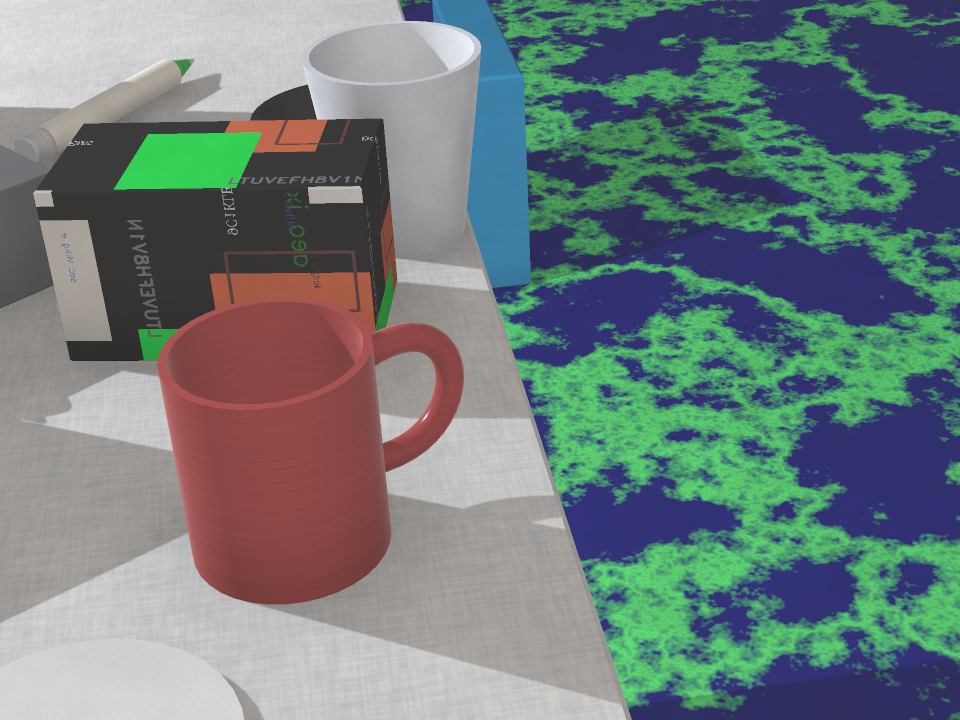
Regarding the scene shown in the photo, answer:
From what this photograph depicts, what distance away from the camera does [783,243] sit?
2217mm

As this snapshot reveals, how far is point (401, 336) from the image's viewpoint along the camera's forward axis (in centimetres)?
50.5

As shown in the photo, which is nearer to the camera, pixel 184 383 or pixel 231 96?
pixel 184 383

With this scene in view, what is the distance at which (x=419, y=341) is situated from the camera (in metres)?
0.508

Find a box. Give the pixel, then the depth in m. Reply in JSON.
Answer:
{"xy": [213, 225], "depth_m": 0.590}

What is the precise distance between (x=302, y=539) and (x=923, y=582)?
4.005ft

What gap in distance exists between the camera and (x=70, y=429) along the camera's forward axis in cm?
58.6

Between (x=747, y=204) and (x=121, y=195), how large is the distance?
6.017 feet

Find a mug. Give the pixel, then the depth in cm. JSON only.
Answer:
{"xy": [297, 459], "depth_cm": 46.6}

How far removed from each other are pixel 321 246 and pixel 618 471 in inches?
47.48

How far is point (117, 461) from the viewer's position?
0.566m

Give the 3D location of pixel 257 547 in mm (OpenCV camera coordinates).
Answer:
(-70, 59, 482)

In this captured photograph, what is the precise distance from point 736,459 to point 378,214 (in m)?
1.216

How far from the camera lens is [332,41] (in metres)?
0.691

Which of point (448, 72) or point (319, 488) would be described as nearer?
point (319, 488)

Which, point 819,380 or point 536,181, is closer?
point 819,380

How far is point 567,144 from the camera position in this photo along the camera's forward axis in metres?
2.549

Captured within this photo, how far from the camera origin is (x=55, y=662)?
0.470 metres

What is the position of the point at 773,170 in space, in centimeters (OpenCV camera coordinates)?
(46.4, -29.9, 242.6)
